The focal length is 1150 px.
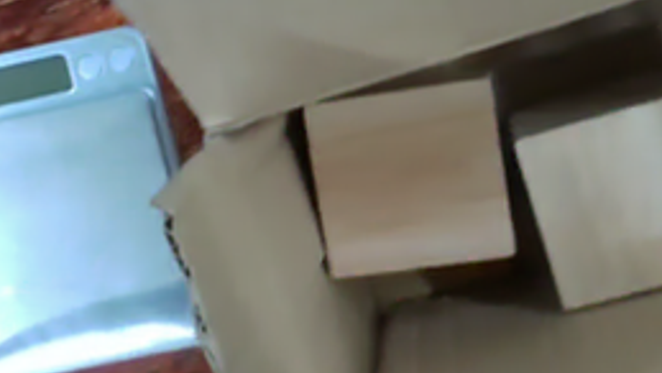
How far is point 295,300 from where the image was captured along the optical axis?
1.090 ft

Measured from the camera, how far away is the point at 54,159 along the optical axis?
1.441ft

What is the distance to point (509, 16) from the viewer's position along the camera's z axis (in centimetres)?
27.4

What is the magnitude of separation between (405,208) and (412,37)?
0.108m

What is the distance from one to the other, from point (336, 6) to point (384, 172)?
0.118 meters

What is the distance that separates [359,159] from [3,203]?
15.3 centimetres

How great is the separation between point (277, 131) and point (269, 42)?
9.7cm

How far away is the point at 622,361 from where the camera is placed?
1.119 ft

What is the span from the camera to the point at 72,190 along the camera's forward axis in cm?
44.1

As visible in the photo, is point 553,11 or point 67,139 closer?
point 553,11

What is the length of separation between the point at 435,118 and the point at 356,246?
0.162 feet

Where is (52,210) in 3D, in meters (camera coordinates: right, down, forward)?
(-0.107, 0.009, 0.443)

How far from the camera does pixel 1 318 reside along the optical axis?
0.455 m

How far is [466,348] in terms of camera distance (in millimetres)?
384

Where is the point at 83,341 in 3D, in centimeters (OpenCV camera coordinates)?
(-9.7, 6.0, 45.4)

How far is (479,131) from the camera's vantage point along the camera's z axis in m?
0.367

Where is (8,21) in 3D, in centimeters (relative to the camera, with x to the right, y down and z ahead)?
(-12.4, -6.4, 44.5)

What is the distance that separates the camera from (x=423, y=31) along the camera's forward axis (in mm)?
274

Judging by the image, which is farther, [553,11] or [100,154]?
[100,154]

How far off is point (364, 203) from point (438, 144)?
0.031 m

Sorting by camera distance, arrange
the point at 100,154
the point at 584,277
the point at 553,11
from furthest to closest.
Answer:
the point at 100,154
the point at 584,277
the point at 553,11

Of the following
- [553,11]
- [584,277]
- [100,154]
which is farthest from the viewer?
[100,154]
